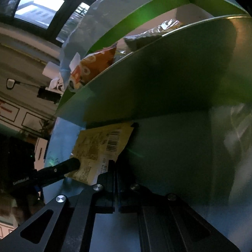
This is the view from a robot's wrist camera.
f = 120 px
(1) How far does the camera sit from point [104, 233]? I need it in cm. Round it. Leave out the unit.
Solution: 9
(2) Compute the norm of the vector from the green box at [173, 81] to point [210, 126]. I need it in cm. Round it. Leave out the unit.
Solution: 4
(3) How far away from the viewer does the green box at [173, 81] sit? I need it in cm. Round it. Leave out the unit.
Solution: 7
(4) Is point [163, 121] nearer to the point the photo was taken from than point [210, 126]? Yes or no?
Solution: No
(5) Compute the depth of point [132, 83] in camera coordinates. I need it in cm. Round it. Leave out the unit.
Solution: 8
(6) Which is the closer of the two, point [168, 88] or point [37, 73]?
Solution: point [168, 88]
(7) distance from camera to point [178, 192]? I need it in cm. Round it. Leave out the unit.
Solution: 7
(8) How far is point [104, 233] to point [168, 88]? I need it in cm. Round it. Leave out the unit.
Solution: 15
